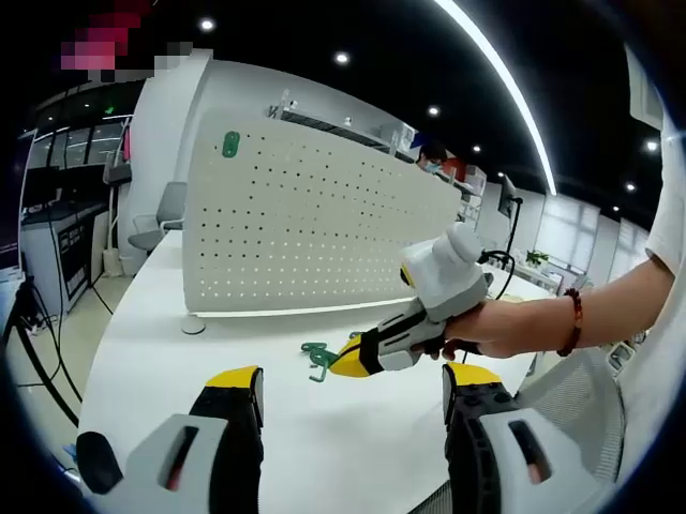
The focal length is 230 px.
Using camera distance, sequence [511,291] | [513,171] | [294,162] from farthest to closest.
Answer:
1. [513,171]
2. [511,291]
3. [294,162]

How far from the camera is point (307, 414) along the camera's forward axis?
0.778 feet

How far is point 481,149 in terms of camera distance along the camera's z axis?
3692mm

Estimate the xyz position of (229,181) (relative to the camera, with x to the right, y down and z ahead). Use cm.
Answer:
(-19.4, -13.2, 31.7)

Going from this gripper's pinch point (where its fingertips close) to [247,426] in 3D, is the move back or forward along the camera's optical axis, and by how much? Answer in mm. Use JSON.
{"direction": "back", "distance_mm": 69}

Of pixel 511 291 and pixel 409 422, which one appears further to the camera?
pixel 511 291

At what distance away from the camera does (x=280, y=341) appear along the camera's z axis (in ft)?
1.216

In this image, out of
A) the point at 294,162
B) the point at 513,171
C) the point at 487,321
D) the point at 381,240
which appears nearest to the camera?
the point at 487,321

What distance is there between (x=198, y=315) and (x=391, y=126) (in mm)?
3531

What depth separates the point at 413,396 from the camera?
0.298 m

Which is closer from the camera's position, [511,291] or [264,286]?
[264,286]

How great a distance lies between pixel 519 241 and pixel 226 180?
6034 millimetres

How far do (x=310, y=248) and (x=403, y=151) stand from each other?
2917 mm

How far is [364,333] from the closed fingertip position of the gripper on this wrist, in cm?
13.5

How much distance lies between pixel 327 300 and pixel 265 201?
0.848 ft

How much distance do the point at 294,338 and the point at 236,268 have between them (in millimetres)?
166

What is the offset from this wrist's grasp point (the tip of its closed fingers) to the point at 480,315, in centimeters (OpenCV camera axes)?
(12.1, -0.3, 5.1)

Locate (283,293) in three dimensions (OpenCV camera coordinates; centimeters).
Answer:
(-13.3, 6.4, 44.4)

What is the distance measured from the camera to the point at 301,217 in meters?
0.409

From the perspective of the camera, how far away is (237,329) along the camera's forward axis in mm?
367

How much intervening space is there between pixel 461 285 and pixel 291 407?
0.248 meters

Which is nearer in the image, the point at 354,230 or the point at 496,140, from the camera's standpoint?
the point at 354,230

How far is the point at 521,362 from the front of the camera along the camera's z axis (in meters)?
0.401

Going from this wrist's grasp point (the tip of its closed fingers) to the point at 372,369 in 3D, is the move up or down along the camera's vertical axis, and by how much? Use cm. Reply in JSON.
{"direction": "down", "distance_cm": 5.7}

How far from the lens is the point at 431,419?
253 millimetres

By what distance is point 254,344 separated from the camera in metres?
0.343

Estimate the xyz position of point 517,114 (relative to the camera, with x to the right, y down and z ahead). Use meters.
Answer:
(2.488, -2.195, 2.090)
